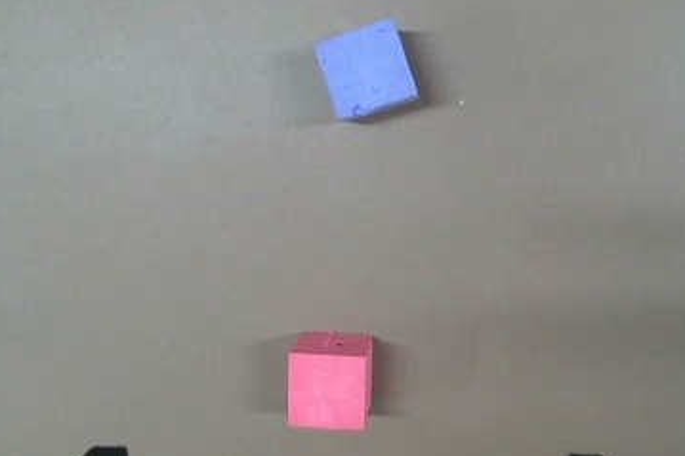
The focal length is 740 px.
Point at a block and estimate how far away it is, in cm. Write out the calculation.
Pixel: (327, 361)
Endpoints: (327, 428), (331, 333)
Span in the image = sqrt((331 - 327)**2 + (428 - 333)**2) = 95 px
Actual span ~ 7.5 cm
Distance = focal length * actual span / span in the image = 740 * 7.5 / 95 = 58.4 cm
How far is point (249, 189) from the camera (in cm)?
60.9
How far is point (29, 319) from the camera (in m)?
0.629
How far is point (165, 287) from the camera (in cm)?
62.1
